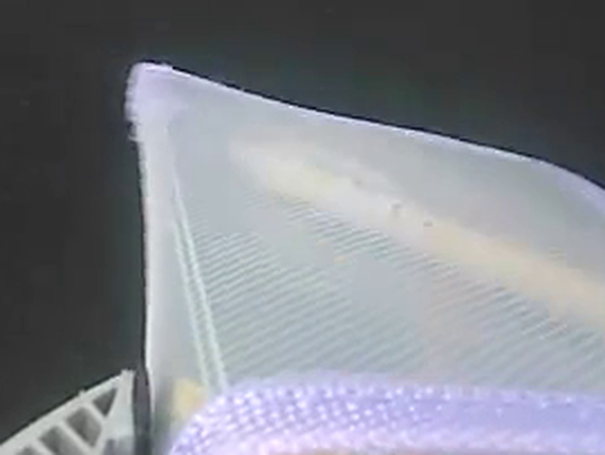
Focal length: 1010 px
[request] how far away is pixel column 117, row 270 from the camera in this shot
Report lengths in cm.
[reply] 30.9 centimeters
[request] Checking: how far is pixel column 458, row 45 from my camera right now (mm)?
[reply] 345 millimeters
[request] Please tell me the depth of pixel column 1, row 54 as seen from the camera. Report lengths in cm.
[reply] 32.4 centimeters
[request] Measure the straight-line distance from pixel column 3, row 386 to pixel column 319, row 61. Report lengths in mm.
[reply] 144 millimeters
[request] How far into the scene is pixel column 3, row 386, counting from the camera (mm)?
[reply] 294 millimeters
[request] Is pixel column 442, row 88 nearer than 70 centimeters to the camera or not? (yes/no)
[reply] yes
